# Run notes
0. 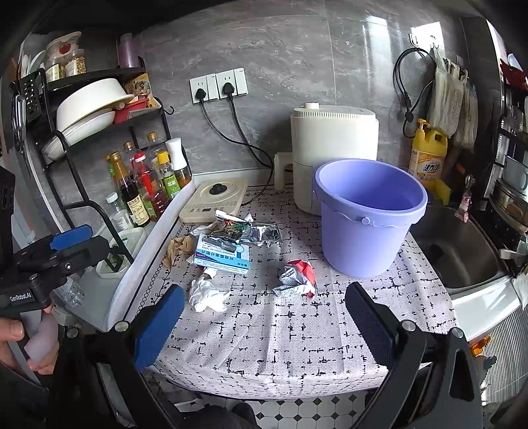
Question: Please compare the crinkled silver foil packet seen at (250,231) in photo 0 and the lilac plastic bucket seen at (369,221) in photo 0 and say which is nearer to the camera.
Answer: the lilac plastic bucket

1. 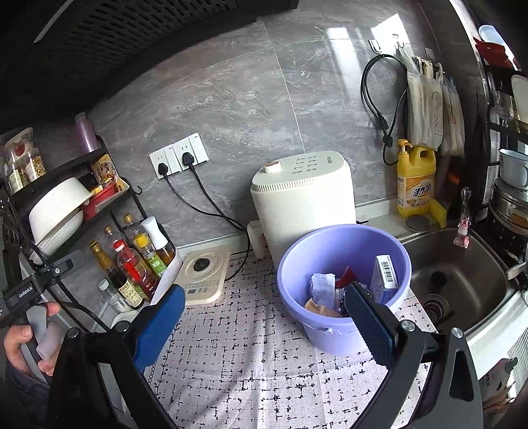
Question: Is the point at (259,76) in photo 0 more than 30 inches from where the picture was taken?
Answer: no

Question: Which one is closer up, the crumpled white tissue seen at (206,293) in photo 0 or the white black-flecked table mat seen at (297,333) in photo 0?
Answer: the white black-flecked table mat

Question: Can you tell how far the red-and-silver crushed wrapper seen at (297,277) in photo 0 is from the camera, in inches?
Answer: 12.3 inches

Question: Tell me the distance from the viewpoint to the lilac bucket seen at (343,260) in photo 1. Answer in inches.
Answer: 14.1 inches

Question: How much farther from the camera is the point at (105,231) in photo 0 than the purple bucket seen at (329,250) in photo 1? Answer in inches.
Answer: 5.5 inches

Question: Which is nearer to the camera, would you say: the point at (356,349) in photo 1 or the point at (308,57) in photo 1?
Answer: the point at (356,349) in photo 1

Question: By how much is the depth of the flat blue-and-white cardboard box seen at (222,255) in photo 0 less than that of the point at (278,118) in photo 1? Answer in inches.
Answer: 4.2 inches

